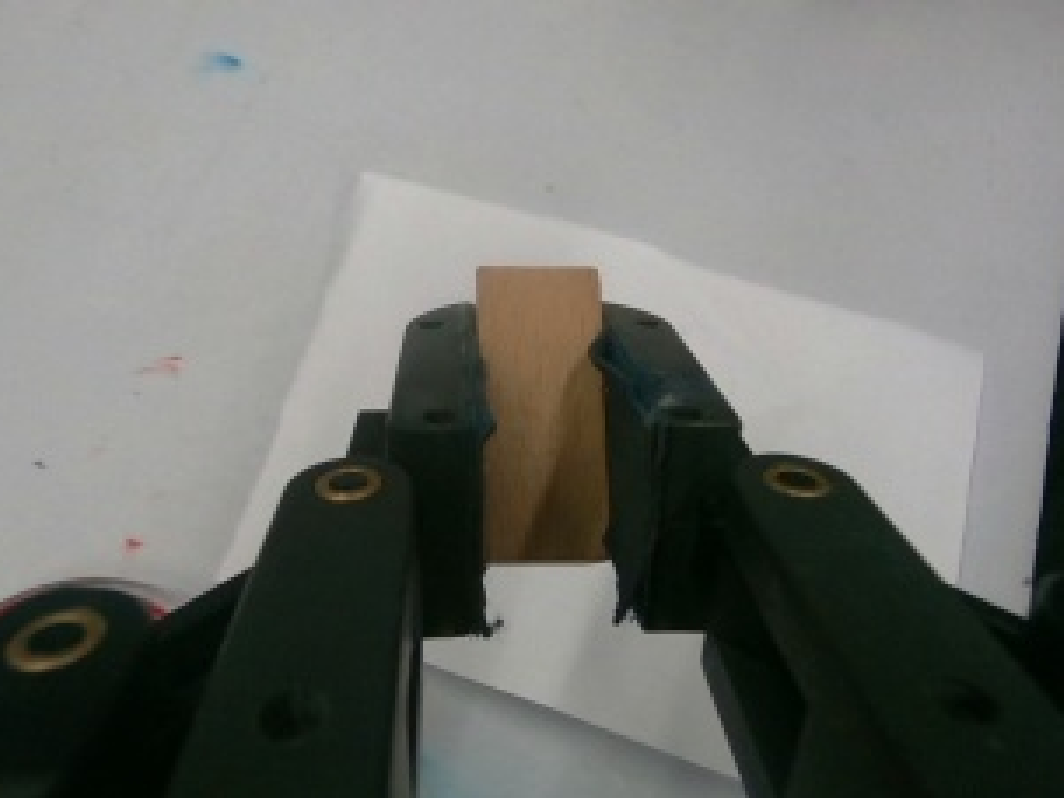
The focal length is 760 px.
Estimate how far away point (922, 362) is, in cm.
17.2
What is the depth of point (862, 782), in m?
0.053
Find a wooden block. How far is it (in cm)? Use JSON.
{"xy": [537, 302], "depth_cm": 10.4}
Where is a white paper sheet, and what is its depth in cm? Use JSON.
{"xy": [852, 393], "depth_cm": 17.0}
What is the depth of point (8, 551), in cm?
17.0
